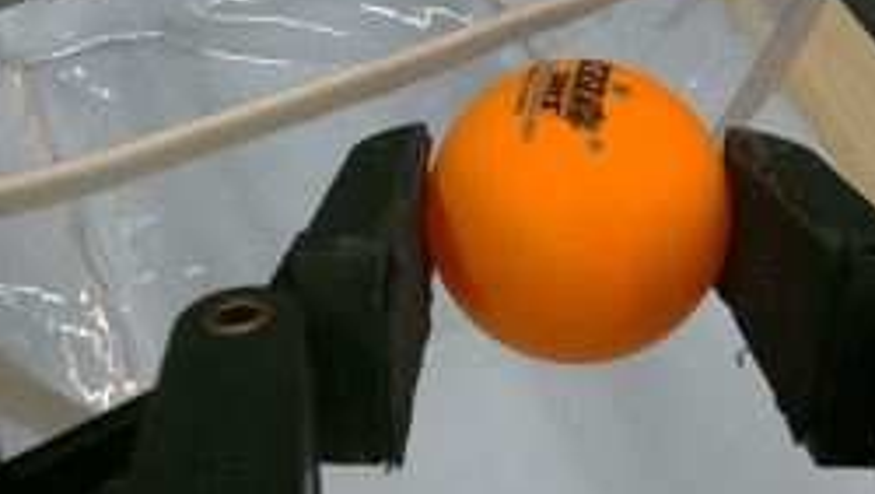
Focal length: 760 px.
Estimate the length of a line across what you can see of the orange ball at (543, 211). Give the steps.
Actual size ≈ 3.3 cm
Edges: (428, 211), (729, 211)
Size in the image = 729 − 428 = 301 px
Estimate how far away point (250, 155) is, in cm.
35.5
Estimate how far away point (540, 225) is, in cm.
7.3
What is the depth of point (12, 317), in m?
0.31
